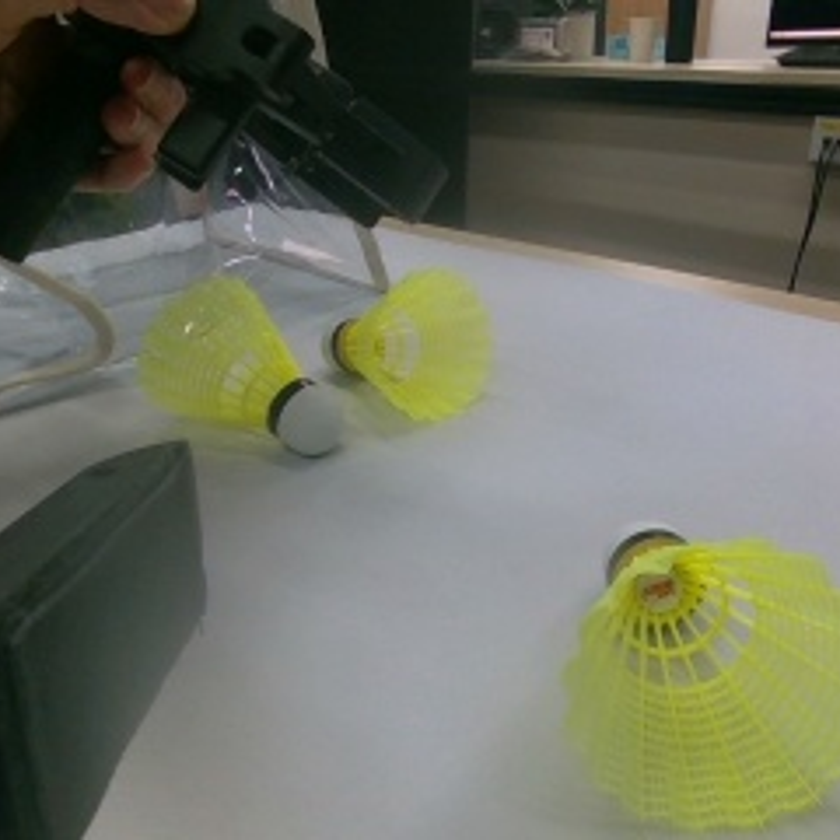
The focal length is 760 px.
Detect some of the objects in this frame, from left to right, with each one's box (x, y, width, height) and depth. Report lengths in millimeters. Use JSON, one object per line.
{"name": "yellow shuttlecock", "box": [136, 276, 207, 179], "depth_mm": 296}
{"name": "yellow shuttlecock", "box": [326, 270, 168, 150], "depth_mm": 350}

